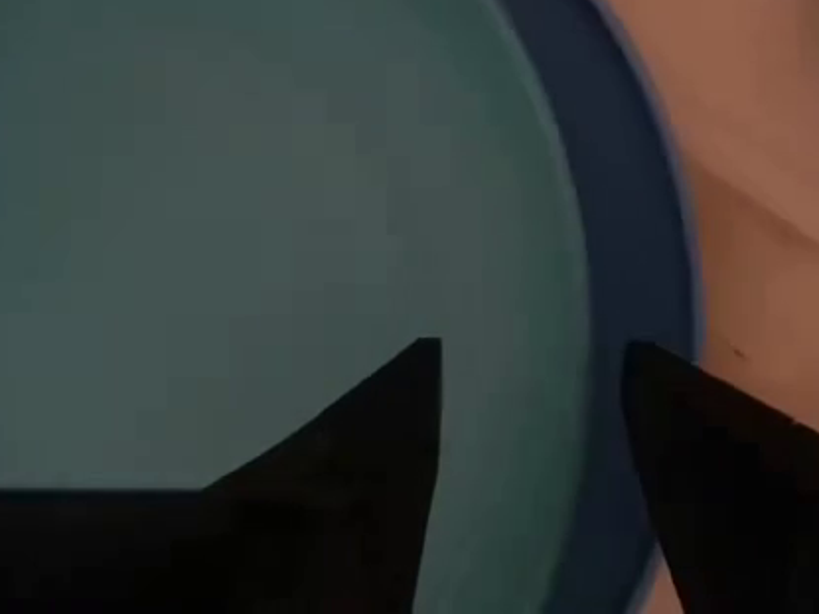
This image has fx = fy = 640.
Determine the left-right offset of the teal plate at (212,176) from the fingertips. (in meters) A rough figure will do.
To line the gripper up with the teal plate at (212,176), it needs to move 0.08 meters to the left.
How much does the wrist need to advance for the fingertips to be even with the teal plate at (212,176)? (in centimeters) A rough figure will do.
Looking down the gripper's axis, the fingertips are behind the teal plate at (212,176) by 7 centimeters.
